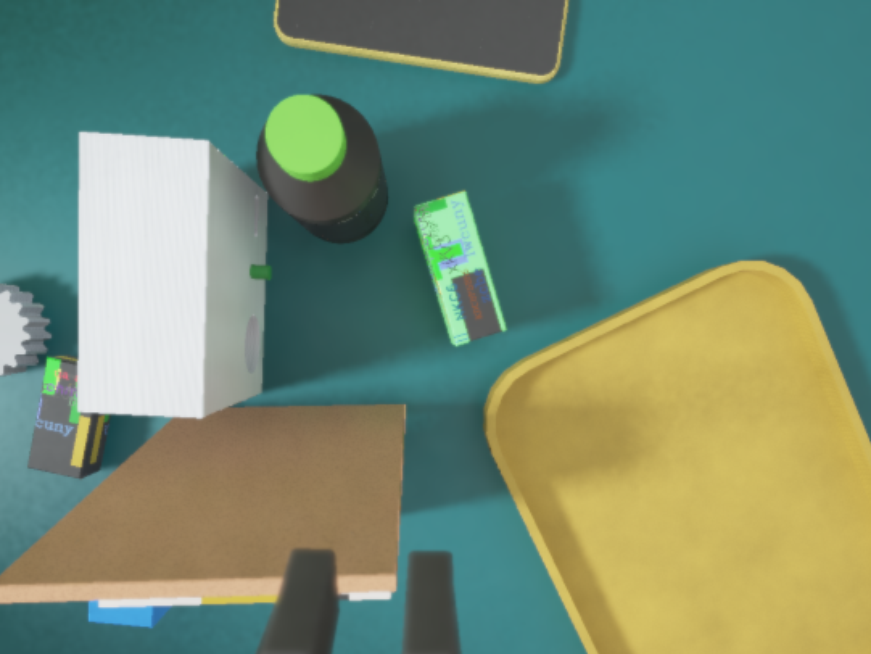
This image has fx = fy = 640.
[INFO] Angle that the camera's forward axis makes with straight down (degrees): 1°
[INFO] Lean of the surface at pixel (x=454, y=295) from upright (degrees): 90°
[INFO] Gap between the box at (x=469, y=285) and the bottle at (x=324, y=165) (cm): 1.8 cm
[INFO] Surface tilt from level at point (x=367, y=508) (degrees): 79°
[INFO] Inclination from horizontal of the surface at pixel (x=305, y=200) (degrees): 57°
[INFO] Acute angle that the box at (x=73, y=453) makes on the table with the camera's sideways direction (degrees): 77°
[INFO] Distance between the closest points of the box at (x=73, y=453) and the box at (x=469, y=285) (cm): 18.7 cm
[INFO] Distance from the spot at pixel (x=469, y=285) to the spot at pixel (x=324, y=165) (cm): 9.9 cm
